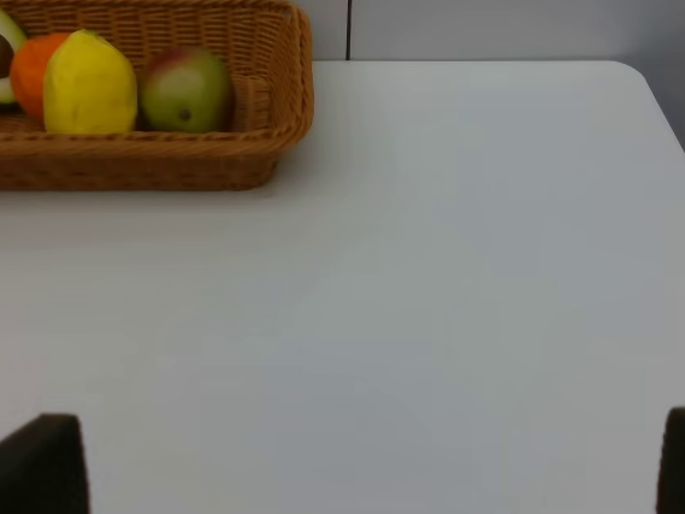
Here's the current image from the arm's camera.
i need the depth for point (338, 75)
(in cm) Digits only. 66.7
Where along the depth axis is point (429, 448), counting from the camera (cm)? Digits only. 41.0
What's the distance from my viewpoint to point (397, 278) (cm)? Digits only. 49.8
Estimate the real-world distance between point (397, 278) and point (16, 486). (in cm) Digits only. 41.3
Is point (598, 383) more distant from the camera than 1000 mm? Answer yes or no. no
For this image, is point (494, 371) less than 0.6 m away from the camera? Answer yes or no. yes
